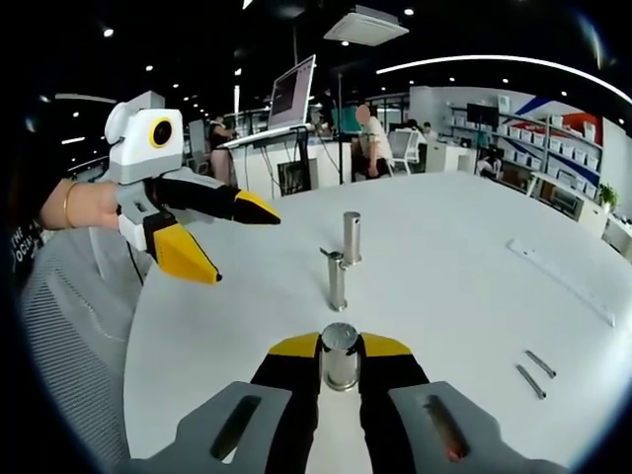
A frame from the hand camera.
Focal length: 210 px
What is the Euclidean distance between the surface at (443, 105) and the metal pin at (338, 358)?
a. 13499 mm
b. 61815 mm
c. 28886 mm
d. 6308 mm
d
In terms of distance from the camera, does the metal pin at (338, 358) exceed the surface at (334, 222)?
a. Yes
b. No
b
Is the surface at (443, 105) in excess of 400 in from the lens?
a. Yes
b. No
b
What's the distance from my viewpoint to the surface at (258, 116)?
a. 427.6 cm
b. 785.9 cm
a
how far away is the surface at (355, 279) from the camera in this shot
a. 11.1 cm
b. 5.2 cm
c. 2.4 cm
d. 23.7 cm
d
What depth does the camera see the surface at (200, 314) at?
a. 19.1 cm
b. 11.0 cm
a
